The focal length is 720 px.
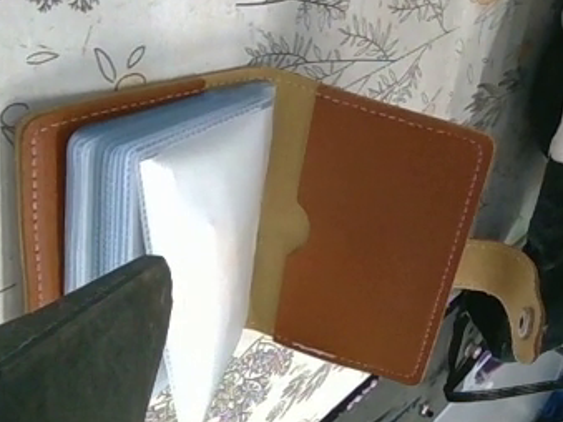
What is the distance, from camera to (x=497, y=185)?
43.6 cm

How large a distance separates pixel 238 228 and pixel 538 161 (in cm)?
32.0

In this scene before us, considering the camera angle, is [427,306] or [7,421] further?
[427,306]

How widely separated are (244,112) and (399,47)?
98 mm

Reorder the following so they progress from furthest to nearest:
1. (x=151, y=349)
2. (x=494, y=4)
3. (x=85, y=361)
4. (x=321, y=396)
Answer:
(x=321, y=396)
(x=494, y=4)
(x=151, y=349)
(x=85, y=361)

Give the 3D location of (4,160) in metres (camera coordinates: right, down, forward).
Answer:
(-0.064, -0.012, 0.180)

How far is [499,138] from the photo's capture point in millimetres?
405

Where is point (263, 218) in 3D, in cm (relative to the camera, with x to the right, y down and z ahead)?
(-0.5, 0.2, 24.5)

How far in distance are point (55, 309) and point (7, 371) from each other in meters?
0.024

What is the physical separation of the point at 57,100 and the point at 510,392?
18.51 inches

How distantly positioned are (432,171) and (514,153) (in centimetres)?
24.3

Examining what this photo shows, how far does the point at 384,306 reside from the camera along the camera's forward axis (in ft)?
0.796

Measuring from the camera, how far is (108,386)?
0.400 ft

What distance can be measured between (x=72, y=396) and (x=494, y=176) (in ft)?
1.179

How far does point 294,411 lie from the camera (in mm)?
364

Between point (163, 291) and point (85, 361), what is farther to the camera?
point (163, 291)

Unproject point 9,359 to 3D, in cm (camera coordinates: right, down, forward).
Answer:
(-3.3, 1.8, 9.4)

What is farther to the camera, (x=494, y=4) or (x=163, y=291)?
(x=494, y=4)

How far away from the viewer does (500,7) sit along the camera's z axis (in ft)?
1.094

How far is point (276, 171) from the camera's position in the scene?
0.779 feet

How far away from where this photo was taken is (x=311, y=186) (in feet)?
0.772

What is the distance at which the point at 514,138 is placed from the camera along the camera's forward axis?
424 millimetres

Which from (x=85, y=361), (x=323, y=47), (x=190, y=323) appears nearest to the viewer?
(x=85, y=361)
